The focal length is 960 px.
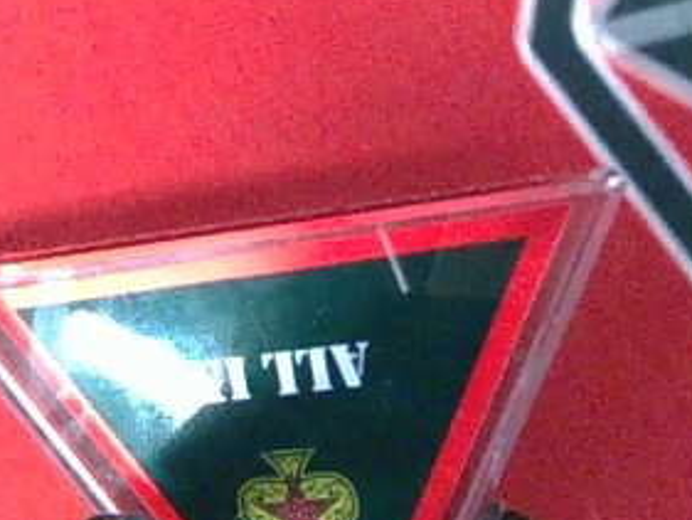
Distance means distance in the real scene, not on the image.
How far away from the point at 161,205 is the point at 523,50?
41 millimetres

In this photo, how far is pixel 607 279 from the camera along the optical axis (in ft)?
0.321

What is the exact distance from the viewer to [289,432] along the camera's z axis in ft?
0.328

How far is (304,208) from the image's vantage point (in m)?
0.100

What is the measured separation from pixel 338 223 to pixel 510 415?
0.086 ft

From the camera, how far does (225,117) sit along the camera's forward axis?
100 mm

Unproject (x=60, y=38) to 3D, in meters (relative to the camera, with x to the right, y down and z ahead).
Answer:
(-0.031, -0.024, 0.100)

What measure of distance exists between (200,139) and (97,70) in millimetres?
13

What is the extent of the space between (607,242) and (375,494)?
0.035m

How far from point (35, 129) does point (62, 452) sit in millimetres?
35

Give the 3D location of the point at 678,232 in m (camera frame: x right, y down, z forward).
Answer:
(0.033, -0.003, 0.097)

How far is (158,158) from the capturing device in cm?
10.1

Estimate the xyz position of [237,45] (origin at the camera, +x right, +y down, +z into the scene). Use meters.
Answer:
(-0.011, -0.022, 0.099)

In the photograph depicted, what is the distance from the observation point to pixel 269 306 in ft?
0.323

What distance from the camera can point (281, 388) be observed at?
100 mm

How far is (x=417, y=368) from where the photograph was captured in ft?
0.322

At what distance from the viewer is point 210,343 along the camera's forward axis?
0.327ft

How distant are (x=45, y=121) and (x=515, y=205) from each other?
50mm
